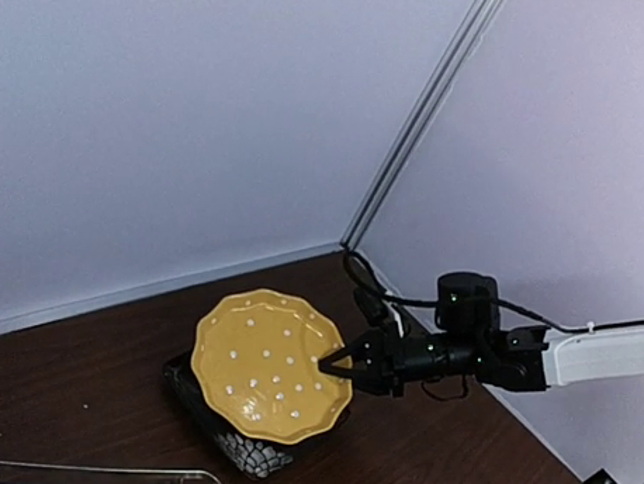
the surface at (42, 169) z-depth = 18.1in.
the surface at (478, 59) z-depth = 31.4in.
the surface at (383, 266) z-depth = 39.6in.
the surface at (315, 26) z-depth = 23.3in.
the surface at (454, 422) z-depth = 27.4in.
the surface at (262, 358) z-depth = 21.5in.
